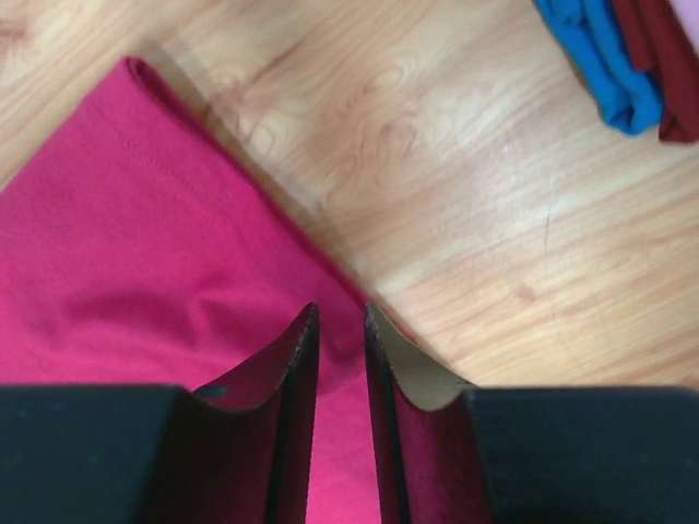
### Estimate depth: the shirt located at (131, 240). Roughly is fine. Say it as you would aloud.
One hundred fifty-two millimetres

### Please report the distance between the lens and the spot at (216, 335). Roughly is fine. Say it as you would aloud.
One hundred sixty millimetres

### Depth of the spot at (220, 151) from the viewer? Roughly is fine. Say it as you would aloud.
One hundred thirty-seven millimetres

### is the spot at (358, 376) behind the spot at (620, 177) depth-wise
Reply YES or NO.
YES

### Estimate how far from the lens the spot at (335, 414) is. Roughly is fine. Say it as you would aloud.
One hundred eighty-two millimetres

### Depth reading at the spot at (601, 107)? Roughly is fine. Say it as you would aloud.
One hundred thirty millimetres

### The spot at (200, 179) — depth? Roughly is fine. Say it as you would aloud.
One hundred forty millimetres

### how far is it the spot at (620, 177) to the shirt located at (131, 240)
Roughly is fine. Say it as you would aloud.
One hundred seventy millimetres

